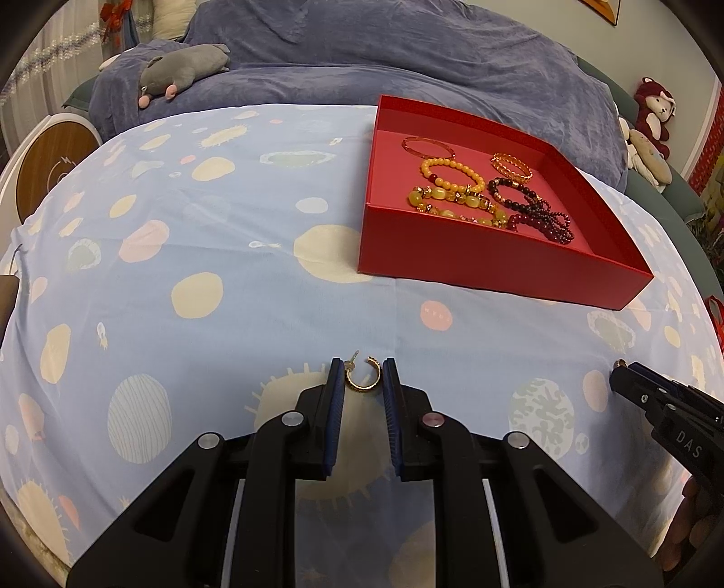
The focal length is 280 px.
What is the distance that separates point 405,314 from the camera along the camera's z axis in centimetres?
15.0

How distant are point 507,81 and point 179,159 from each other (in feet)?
4.185

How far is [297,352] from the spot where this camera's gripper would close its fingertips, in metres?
0.032

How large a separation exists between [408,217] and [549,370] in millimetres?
123

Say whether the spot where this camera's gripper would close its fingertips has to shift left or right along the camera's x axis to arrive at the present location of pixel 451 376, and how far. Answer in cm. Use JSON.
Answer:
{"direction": "right", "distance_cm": 4.5}

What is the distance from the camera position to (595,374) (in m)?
0.135

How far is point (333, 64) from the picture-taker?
849 millimetres

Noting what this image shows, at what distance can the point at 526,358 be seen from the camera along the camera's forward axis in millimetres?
140

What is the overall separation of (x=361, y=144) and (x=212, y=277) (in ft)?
0.704

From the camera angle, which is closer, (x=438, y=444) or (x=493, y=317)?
(x=438, y=444)

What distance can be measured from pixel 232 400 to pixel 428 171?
239 mm

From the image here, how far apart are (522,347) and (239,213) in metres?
0.212

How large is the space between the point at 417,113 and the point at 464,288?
0.791 feet

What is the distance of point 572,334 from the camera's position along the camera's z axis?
15.2 cm

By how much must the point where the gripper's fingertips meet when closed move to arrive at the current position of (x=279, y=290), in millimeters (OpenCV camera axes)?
(-46, -37, 20)

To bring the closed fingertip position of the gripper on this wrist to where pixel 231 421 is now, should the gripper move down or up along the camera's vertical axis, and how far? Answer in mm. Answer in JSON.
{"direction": "down", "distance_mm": 23}

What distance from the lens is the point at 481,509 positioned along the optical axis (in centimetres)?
4.3

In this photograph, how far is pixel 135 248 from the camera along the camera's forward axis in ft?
0.516

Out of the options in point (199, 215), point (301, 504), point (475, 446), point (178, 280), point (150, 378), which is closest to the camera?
point (475, 446)

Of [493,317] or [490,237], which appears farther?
[493,317]

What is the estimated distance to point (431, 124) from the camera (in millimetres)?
287

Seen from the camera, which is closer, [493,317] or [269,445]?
[269,445]

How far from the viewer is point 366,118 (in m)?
0.329

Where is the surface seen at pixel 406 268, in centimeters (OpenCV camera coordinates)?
(2.4, -1.5, 15.6)

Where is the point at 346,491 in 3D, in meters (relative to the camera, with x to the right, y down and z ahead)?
(-0.007, 0.082, 0.095)

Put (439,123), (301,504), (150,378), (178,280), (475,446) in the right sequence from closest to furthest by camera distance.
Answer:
(475,446)
(301,504)
(150,378)
(178,280)
(439,123)

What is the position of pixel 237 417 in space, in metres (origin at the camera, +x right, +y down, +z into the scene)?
(-0.057, 0.056, 0.108)
